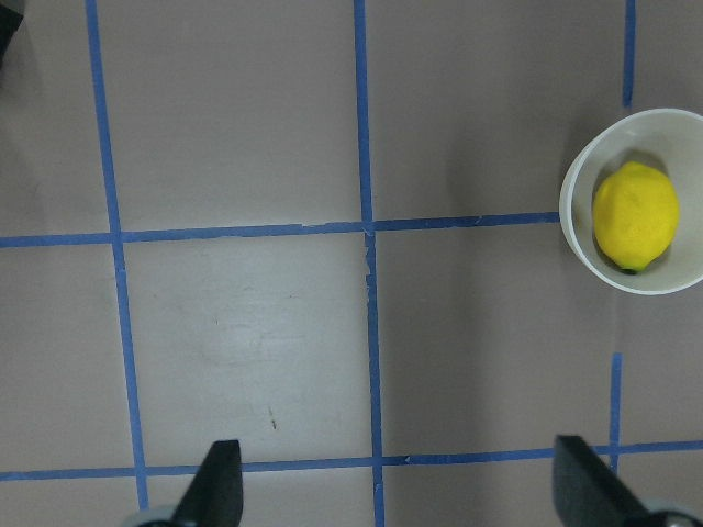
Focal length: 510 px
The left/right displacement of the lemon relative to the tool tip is 0.218 metres to the right.
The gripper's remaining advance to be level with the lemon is 0.272 metres.
